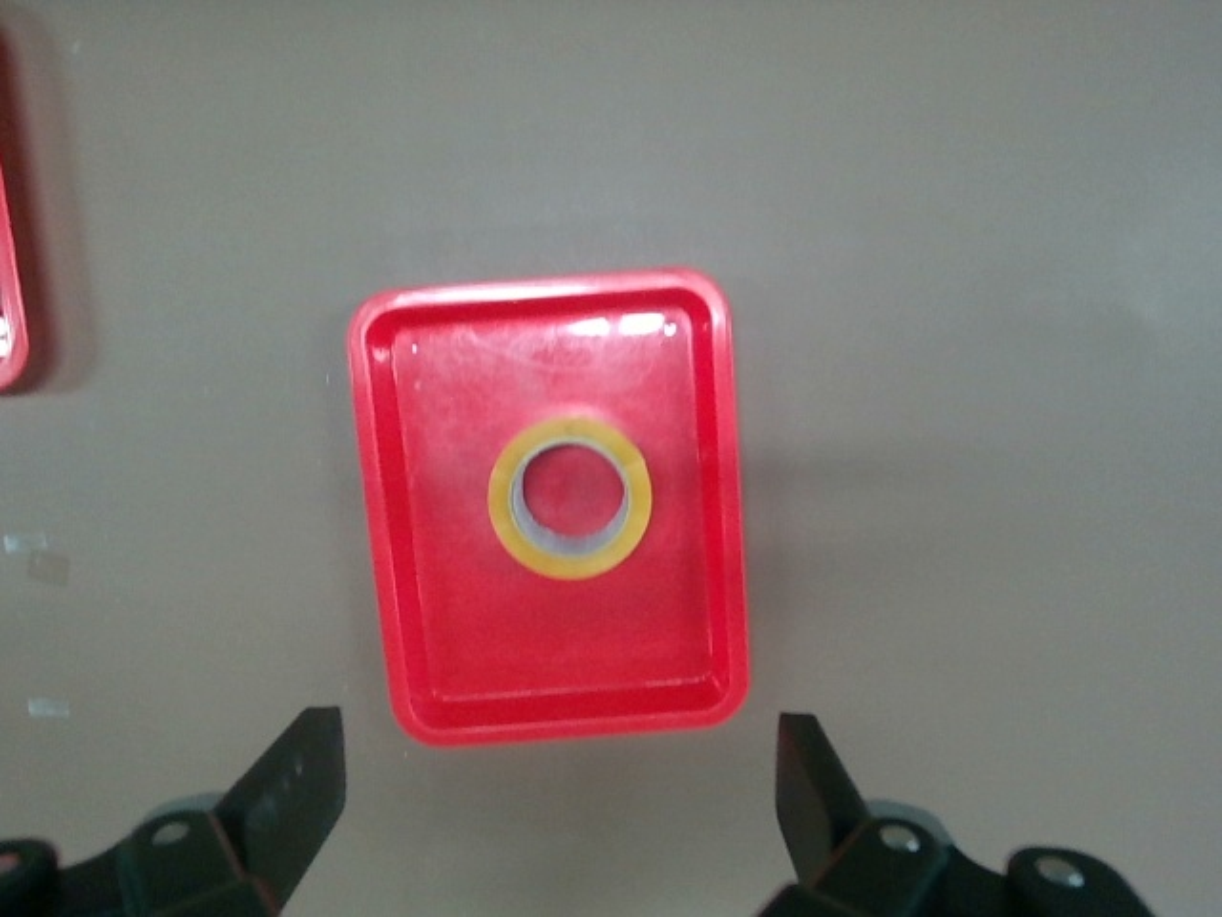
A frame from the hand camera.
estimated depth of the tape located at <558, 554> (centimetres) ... 51.2
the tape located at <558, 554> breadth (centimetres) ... 11.3
